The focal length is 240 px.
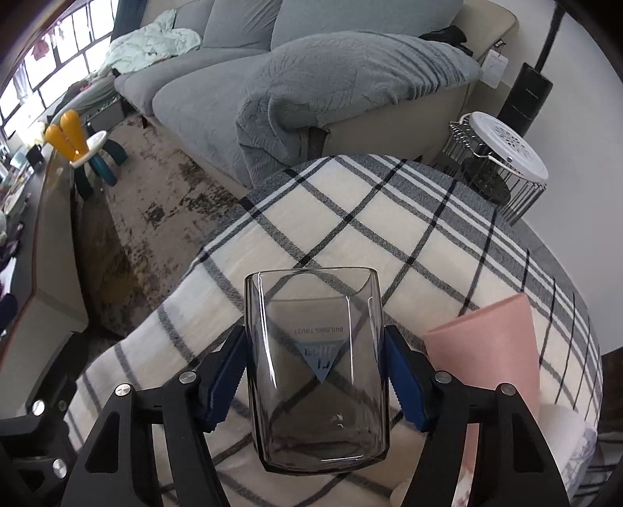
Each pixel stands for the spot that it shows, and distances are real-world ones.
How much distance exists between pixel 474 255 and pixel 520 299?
4.30 inches

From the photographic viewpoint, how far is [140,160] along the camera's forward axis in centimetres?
91.3

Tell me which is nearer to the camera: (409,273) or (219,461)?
(219,461)

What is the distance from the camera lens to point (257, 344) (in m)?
0.098

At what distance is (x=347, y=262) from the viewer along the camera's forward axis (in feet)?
0.577

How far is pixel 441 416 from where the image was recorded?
54 mm

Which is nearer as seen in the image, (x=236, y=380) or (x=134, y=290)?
(x=236, y=380)

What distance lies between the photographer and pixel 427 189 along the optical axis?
0.719ft

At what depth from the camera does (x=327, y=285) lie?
0.351 feet

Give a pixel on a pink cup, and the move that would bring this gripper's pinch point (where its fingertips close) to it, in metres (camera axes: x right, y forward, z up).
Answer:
(487, 351), offset (0.082, -0.040, -0.004)

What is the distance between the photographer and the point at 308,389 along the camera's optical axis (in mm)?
88

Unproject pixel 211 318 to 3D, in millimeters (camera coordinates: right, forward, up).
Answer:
(-71, 151, -34)

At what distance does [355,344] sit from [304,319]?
24mm

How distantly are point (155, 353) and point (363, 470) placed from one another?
0.160 m

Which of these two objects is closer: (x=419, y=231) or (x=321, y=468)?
(x=321, y=468)

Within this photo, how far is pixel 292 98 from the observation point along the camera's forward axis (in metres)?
0.183

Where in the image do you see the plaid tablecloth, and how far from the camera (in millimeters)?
(351, 218), 194 millimeters

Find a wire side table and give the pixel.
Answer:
(502, 164)

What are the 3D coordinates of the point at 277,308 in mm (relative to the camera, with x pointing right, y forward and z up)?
(-16, 103, -17)

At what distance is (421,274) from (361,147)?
0.198 metres
